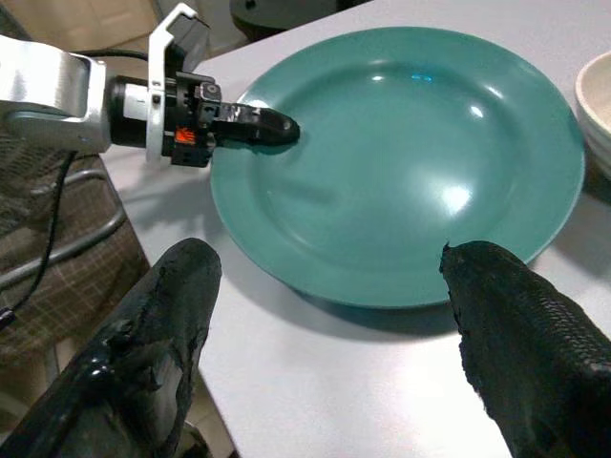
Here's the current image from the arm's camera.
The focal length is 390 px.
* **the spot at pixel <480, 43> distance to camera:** 28.5 centimetres
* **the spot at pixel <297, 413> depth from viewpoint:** 19.9 centimetres
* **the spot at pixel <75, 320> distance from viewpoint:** 68.2 centimetres
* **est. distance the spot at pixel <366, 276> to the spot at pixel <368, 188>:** 7.0 centimetres
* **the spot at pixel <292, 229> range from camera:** 25.7 centimetres
